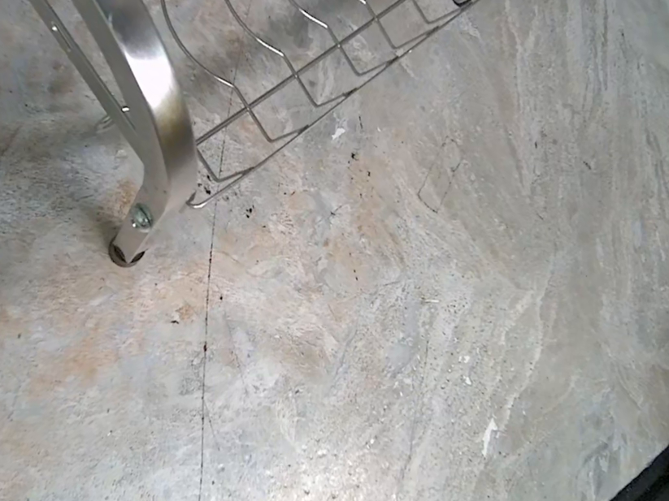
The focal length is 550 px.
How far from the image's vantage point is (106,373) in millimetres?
249

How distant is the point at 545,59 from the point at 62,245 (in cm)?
39.3

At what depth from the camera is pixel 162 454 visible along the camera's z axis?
257mm

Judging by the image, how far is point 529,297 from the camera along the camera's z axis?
1.322ft

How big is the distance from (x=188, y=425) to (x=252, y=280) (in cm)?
7.5

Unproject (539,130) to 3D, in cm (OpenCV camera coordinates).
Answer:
(15.8, -8.9, 43.9)

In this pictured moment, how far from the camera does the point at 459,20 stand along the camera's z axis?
41.3cm

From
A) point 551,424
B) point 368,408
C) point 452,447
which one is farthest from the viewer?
point 551,424

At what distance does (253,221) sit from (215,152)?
0.041 m

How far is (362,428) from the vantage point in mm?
315

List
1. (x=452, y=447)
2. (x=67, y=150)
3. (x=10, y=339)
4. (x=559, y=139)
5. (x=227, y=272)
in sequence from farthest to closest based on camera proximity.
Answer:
(x=559, y=139)
(x=452, y=447)
(x=227, y=272)
(x=67, y=150)
(x=10, y=339)

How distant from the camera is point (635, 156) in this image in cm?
49.9

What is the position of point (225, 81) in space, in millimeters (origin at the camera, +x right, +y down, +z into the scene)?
(-63, -89, 302)

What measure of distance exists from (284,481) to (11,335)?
148mm

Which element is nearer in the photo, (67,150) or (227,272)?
(67,150)

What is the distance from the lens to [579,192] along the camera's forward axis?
451 millimetres

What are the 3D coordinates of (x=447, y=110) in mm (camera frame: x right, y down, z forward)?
(78, -93, 391)

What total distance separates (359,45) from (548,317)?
22.5 centimetres

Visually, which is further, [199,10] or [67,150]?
[199,10]

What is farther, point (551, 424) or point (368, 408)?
point (551, 424)

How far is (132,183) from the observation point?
26.9 cm

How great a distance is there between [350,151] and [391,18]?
0.104 metres

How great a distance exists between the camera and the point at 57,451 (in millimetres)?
234
